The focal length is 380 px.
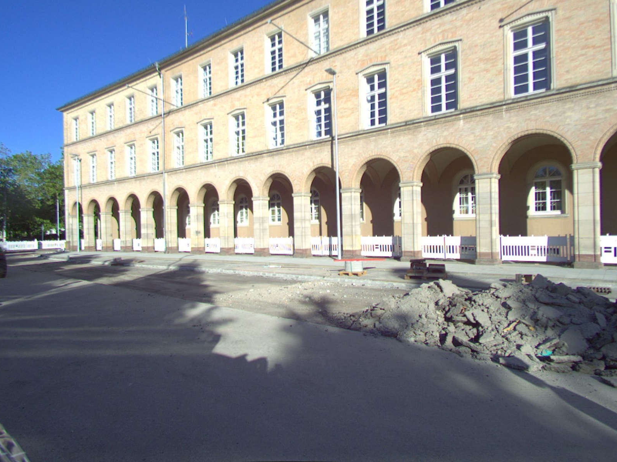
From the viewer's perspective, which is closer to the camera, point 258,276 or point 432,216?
point 258,276

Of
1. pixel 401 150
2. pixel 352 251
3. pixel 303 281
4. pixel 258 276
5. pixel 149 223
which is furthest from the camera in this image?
pixel 149 223

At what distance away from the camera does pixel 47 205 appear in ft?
187

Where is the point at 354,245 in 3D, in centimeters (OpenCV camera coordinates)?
(220, 68, 1854)

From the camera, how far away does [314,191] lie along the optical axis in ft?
79.6

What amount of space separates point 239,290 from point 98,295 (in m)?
3.83

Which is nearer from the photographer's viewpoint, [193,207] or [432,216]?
[432,216]

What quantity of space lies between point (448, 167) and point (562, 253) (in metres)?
6.39

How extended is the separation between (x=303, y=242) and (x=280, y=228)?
209 inches

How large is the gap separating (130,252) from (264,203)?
51.1ft

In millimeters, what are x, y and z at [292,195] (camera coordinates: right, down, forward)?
(-889, -1878, 20609)

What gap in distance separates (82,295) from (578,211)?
15.3 meters

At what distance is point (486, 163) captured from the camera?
14.8m

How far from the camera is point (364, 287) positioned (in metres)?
12.3

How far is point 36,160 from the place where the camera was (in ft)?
166

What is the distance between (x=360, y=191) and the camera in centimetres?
1888

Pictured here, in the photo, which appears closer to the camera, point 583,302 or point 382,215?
point 583,302

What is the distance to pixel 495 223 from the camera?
14.7 metres

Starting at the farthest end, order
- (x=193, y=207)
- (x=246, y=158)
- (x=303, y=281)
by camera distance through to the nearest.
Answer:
(x=193, y=207), (x=246, y=158), (x=303, y=281)

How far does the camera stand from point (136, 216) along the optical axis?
35393 mm

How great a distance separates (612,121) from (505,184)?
502 centimetres

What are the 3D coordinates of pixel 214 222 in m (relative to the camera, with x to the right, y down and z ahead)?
(-7.48, -0.68, 30.16)

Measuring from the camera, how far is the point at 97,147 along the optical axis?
33235 mm
